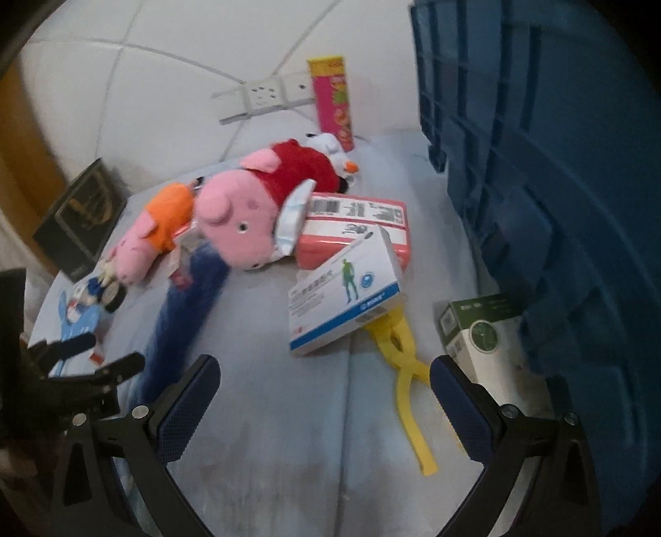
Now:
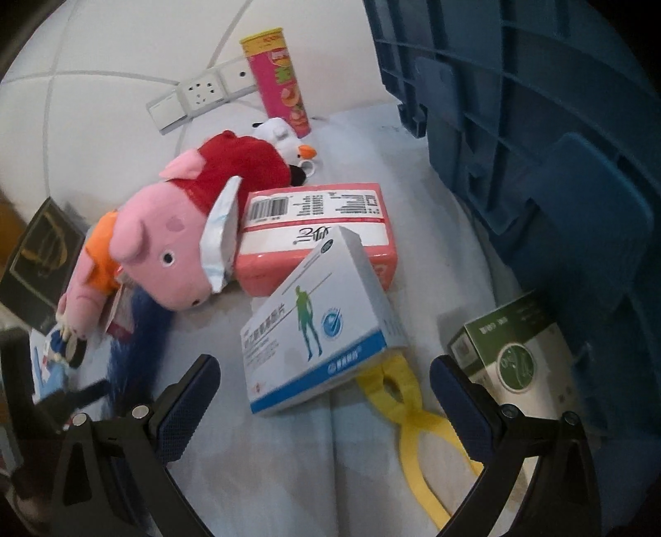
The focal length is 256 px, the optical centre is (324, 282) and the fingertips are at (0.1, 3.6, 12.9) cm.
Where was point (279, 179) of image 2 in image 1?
[331, 185]
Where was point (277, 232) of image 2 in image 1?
[330, 224]
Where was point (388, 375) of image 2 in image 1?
[394, 331]
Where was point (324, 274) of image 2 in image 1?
[364, 252]
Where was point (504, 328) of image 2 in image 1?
[477, 309]
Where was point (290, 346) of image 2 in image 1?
[334, 296]
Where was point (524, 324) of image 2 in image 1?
[494, 311]
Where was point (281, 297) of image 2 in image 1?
[330, 266]
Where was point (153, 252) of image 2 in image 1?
[233, 221]
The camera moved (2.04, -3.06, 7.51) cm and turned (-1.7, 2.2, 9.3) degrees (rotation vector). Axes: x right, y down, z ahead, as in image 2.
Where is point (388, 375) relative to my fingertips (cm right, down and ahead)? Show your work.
Match in image 1: (394, 331)
Lens distortion: too large to triangulate
Depth by eye ≈ 15.2 cm
Right of the camera ≈ 4.1 cm
Down from the camera ≈ 6.0 cm
Offset = (right, down, depth) - fingertips = (4.1, 6.0, 15.2) - (0.1, 3.6, 12.9) = (4.0, 2.4, 2.3) cm
Between the fingers? no
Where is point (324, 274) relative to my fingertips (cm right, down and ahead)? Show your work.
Match in image 1: (364, 252)
Lens distortion: small
Corrected for the turn = (364, 252) rotated by (1.7, -2.2, -9.3) degrees = (348, 239)
Parallax in y = 239 - 274 = -35 px
Pixels from centre = 239 - 282 = -43 px
Depth = (focal length · move down - pixels from centre · move ahead) / parallax = (256 · (-3.06) - (-43) · 7.51) / (-35) = (-783.36 - (-322.93)) / (-35) = -460.43 / (-35) = 13.2 cm
Right of the camera = (x - centre x) · depth / focal length = (324 - 324) · 13.2 / 256 = 0.0 cm
Down from the camera = (y - centre y) · depth / focal length = (274 - 282) · 13.2 / 256 = -0.4 cm
Offset = (right, down, depth) - fingertips = (0.0, -0.4, 13.2) - (0.1, 3.6, 12.9) = (-0.1, -4.0, 0.3) cm
Between the fingers? no
